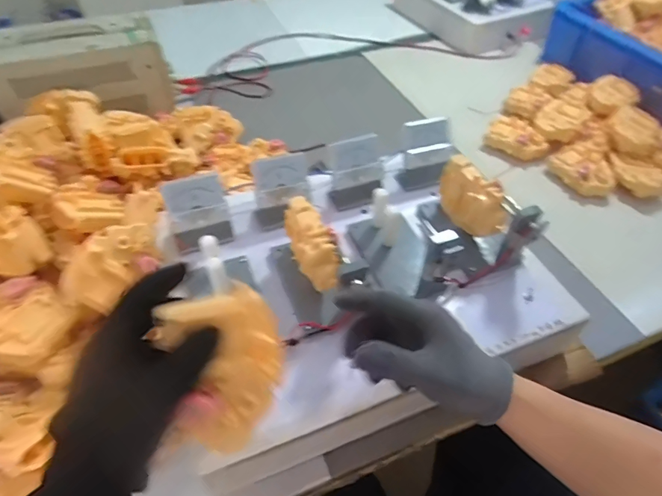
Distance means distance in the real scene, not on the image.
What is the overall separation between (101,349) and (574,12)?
38.95 inches

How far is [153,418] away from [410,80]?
38.92 inches

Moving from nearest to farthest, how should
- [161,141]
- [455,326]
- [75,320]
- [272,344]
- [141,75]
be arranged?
[272,344] < [455,326] < [75,320] < [161,141] < [141,75]

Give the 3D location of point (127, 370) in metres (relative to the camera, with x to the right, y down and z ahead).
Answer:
(-0.115, 0.069, 0.243)

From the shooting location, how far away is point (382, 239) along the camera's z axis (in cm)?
48.7

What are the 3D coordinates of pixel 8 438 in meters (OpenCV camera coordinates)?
(-0.276, 0.163, 0.369)

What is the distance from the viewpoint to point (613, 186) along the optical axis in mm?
648

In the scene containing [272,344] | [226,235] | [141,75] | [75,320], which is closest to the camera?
[272,344]

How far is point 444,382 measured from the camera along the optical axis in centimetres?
29.3

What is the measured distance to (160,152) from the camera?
1.718 ft

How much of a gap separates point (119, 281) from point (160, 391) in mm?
224

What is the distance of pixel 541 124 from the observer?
724 millimetres

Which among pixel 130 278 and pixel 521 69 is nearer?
pixel 130 278

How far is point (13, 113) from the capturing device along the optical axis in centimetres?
67.6

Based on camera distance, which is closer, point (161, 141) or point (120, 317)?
point (120, 317)

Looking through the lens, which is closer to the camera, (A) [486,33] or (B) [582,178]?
(B) [582,178]

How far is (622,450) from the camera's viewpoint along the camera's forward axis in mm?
311

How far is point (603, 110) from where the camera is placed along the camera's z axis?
736mm

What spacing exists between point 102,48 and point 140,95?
89 millimetres

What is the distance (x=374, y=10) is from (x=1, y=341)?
114.3cm

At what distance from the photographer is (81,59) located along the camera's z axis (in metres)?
0.683

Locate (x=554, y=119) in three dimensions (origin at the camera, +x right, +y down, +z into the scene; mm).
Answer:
(371, -213, 718)

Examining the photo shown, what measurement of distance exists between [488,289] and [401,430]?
0.563ft
